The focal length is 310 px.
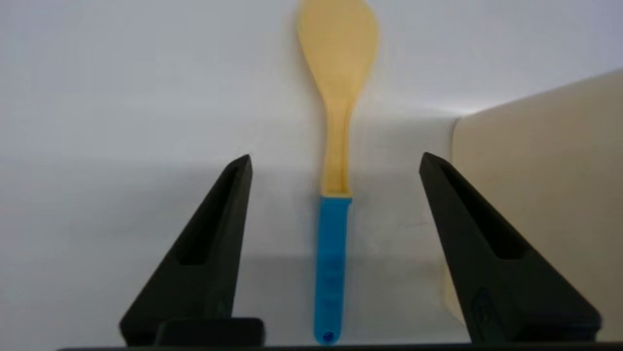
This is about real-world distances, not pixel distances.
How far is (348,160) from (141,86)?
0.342 feet

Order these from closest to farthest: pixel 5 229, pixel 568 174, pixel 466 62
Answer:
pixel 568 174
pixel 5 229
pixel 466 62

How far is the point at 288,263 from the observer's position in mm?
158

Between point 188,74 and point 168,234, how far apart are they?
0.076 meters

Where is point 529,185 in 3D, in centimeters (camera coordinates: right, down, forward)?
(8.1, 0.2, 11.9)

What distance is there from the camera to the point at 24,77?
0.135 m

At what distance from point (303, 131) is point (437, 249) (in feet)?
0.321

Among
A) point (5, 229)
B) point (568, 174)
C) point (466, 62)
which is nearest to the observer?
point (568, 174)

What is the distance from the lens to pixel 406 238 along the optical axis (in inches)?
6.67

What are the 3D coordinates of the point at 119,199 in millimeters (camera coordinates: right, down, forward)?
(-91, 9, 143)

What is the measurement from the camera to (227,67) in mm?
150

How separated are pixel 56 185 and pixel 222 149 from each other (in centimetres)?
7.4

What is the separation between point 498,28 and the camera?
17.6cm

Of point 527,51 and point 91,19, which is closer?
point 91,19

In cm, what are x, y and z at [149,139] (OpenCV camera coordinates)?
(-7.8, -1.9, 14.5)

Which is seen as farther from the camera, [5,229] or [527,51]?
[527,51]

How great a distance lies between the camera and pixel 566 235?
103mm

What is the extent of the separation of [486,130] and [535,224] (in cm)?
4.9

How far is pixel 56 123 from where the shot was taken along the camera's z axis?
138 mm

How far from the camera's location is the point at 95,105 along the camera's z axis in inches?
5.53

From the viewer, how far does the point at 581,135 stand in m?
0.100

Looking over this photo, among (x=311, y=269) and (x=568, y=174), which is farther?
(x=311, y=269)

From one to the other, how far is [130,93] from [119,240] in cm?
6.7
